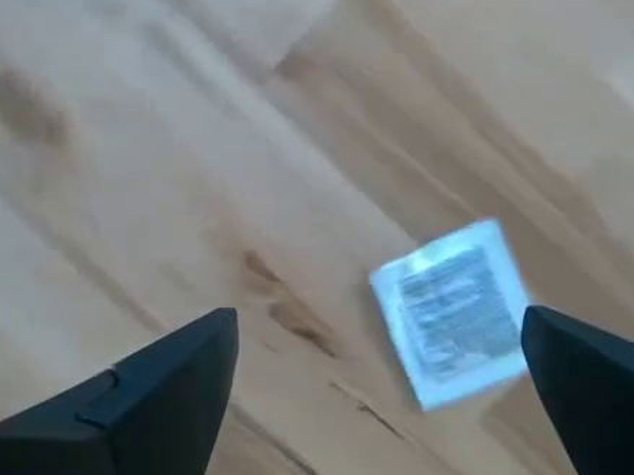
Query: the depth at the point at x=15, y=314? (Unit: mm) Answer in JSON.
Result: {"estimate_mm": 205}
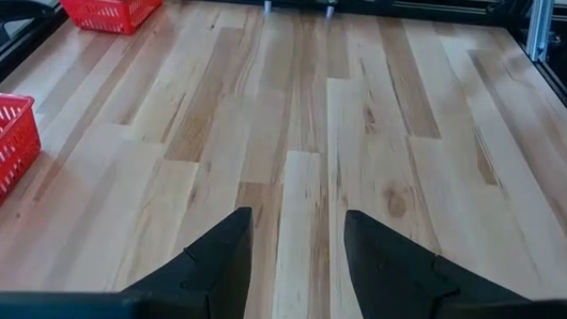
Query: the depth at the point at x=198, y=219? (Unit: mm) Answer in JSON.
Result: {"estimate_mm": 308}
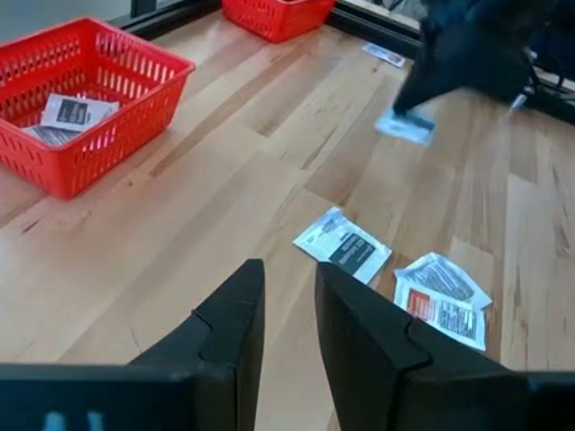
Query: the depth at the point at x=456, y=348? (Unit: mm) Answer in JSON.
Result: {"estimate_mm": 66}
